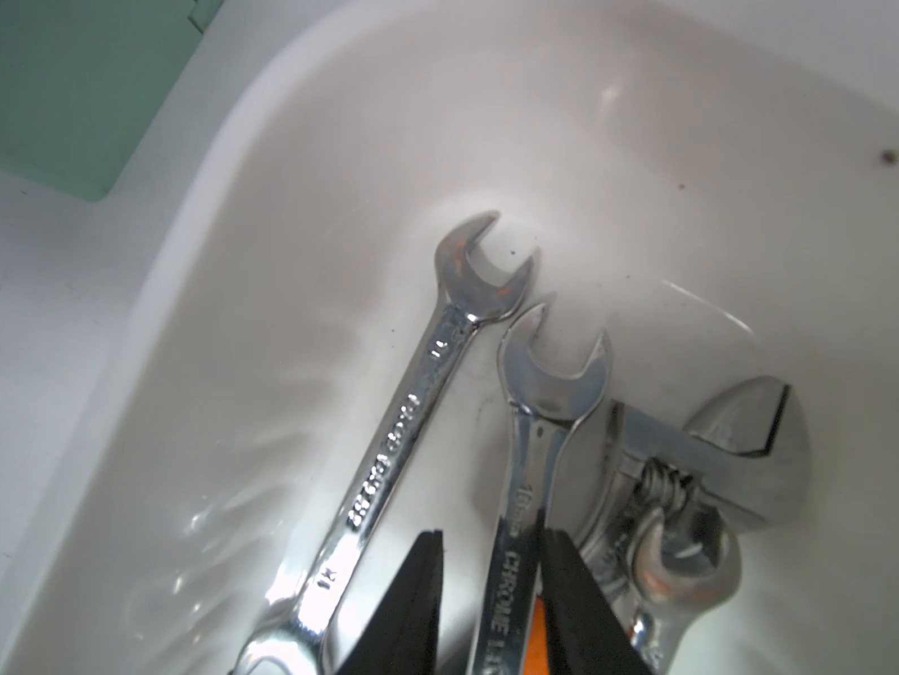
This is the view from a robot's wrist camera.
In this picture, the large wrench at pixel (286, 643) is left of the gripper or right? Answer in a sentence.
To center on the large wrench at pixel (286, 643), the arm must translate left.
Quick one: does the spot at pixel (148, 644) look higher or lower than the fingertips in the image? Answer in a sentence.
In the image, the spot at pixel (148, 644) appears lower than the fingertips.
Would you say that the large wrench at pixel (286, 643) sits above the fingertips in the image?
No.
